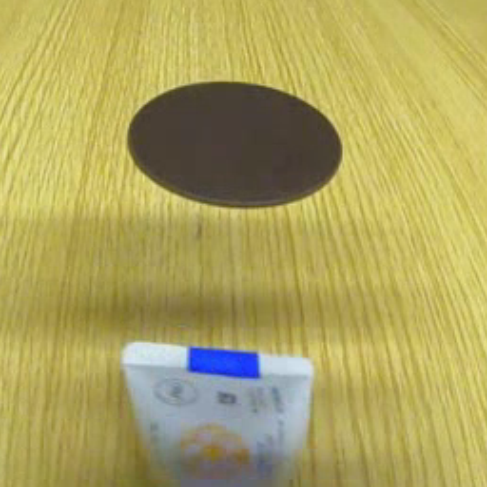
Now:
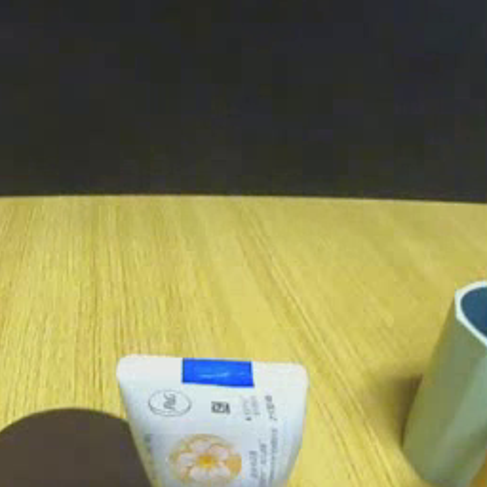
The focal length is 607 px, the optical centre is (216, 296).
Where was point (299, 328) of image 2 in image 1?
[455, 47]
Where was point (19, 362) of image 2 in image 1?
[137, 49]
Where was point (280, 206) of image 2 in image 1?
out of view
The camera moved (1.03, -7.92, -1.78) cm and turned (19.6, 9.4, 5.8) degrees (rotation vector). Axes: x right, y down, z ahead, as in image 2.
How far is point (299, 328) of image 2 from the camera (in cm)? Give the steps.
Same point in image 1: (455, 47)
Lens distortion: too large to triangulate
Depth by eye ≈ 40.3 cm
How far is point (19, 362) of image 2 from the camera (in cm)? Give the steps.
Same point in image 1: (137, 49)
Lens distortion: too large to triangulate
Depth by eye ≈ 34.1 cm
